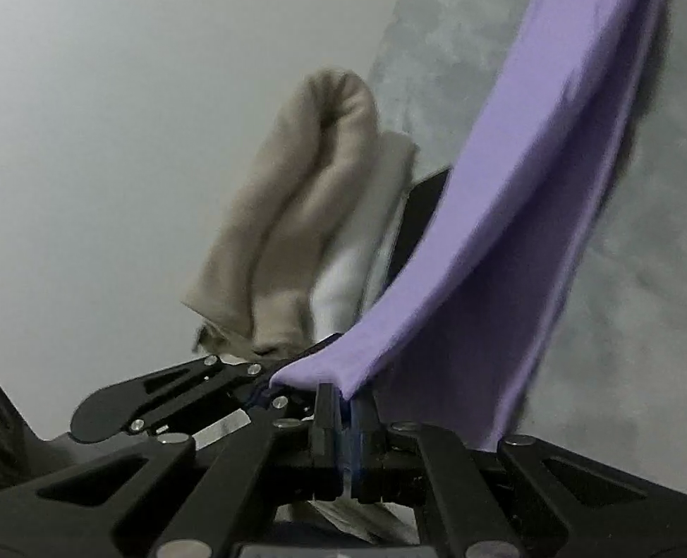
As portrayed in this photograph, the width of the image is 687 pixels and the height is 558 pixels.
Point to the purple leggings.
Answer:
[579,83]

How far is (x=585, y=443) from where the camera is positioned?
0.158 meters

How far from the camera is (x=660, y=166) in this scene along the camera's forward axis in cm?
17.1

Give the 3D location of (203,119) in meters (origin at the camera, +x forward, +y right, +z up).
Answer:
(1.155, -0.325, 0.370)

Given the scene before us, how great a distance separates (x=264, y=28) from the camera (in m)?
1.269

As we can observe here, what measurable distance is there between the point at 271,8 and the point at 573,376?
4.533 feet

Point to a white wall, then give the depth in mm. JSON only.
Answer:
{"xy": [50, 68], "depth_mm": 1020}

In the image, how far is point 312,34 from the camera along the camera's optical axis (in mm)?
1329

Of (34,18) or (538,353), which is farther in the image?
(34,18)

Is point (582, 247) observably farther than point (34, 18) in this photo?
No

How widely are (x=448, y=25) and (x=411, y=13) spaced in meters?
0.165

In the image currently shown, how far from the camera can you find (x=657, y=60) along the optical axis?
0.616ft

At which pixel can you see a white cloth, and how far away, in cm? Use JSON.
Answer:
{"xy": [353, 272], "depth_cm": 33.4}

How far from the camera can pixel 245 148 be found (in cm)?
118.6

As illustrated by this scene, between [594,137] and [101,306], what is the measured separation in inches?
39.53

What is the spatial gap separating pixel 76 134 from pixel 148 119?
0.170 meters

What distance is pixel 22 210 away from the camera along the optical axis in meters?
0.957

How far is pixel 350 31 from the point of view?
138.0 centimetres

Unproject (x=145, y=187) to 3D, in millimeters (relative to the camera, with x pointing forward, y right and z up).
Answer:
(1076, -429, 199)
